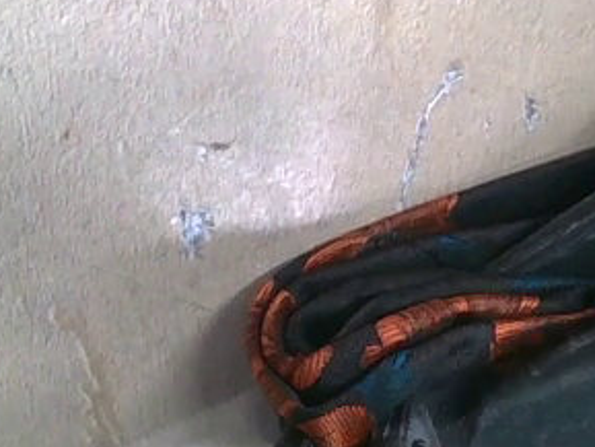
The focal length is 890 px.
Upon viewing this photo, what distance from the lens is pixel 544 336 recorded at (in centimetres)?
15.3

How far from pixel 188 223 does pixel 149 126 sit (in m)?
0.02

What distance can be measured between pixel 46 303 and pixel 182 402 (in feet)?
0.10

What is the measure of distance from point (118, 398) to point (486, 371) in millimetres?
62

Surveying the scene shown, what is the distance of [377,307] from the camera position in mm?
147

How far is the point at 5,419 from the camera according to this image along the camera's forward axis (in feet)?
0.47

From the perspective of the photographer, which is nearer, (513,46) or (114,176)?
(114,176)

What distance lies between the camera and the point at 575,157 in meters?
0.17

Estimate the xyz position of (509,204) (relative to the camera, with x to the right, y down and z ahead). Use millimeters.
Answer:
(41, -4, 168)

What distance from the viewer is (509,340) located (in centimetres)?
15.0

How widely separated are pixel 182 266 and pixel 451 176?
0.06 meters

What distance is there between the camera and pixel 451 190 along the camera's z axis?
169mm

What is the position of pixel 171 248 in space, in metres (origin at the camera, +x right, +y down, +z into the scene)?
(-0.020, 0.004, 0.147)

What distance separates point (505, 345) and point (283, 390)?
0.04 meters

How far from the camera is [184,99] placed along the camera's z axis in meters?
0.14

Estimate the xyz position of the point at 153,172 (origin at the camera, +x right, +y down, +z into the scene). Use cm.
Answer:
(-2.2, -0.8, 14.2)

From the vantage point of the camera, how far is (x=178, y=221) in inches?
5.74

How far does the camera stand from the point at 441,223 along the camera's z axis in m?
0.16

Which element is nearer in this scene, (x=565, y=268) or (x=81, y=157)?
(x=81, y=157)

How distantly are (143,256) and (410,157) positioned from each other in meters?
0.05
